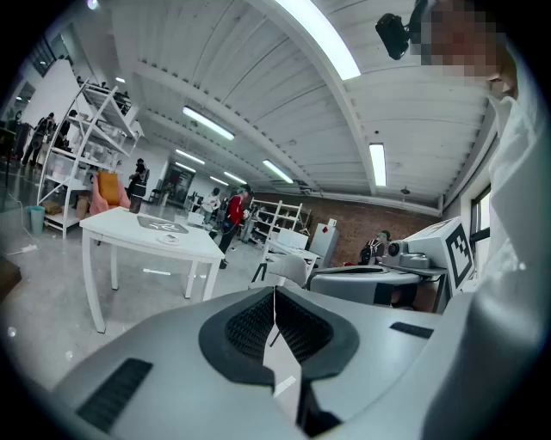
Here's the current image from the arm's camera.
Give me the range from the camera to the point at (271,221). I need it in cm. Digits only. 524.3
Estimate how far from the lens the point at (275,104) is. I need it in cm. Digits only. 179.0
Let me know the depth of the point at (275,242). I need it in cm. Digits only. 215.0
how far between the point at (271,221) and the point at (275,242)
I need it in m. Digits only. 3.112
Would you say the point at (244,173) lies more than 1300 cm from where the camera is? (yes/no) no
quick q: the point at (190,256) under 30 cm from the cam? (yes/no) no
